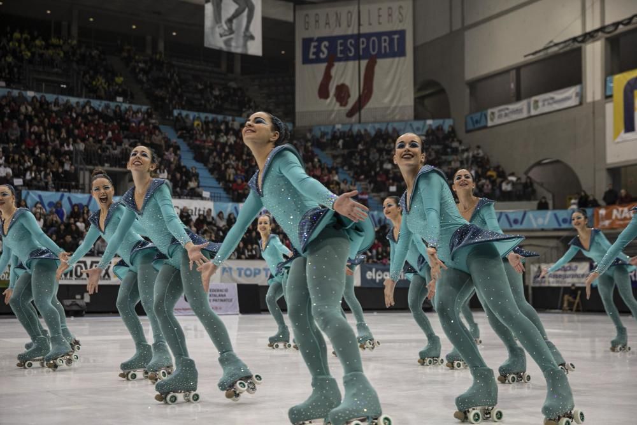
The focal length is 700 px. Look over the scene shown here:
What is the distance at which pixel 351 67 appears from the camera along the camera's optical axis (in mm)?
34625

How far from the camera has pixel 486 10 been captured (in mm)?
33000

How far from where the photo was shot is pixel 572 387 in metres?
5.87

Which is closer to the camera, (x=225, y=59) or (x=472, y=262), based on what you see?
(x=472, y=262)

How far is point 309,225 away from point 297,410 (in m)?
1.00

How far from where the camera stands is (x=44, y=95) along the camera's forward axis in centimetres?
2620

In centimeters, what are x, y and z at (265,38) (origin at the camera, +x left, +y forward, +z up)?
(285, 3797, 943)

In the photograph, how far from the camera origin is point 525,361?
6301 mm

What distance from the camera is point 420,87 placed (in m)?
37.6

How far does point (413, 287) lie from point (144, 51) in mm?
32289

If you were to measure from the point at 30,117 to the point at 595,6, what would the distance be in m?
22.0

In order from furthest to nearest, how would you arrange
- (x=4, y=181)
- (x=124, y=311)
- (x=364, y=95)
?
1. (x=364, y=95)
2. (x=4, y=181)
3. (x=124, y=311)

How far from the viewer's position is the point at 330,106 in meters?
34.8

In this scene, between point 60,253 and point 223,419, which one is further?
point 60,253

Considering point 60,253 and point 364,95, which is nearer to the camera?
point 60,253

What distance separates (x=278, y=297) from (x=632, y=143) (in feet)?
65.5

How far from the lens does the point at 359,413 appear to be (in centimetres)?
336

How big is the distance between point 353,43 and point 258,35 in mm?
12343

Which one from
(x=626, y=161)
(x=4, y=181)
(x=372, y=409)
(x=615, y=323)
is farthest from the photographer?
(x=626, y=161)

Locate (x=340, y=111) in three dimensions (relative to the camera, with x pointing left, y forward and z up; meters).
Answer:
(-1.09, 34.72, 5.02)

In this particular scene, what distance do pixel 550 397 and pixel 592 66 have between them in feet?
88.6

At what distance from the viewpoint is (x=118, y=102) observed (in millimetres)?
29016

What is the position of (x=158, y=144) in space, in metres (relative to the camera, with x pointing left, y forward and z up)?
(5.97, 26.17, 2.55)
